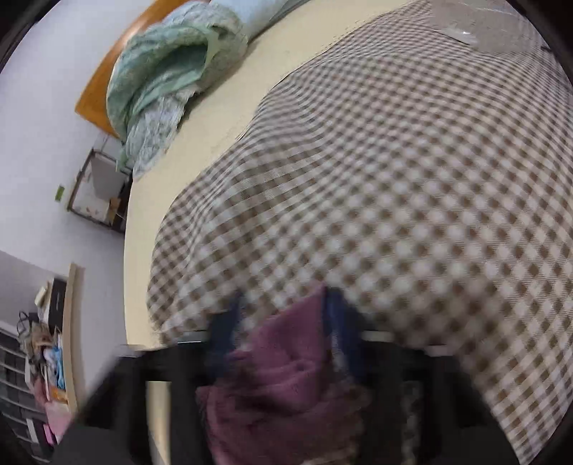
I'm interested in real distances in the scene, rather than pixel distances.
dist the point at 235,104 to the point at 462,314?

~443 millimeters

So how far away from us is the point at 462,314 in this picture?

~84 millimeters

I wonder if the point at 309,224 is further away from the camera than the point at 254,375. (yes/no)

yes

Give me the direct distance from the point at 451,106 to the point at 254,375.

~241 millimeters

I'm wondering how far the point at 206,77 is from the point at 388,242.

~573 millimeters

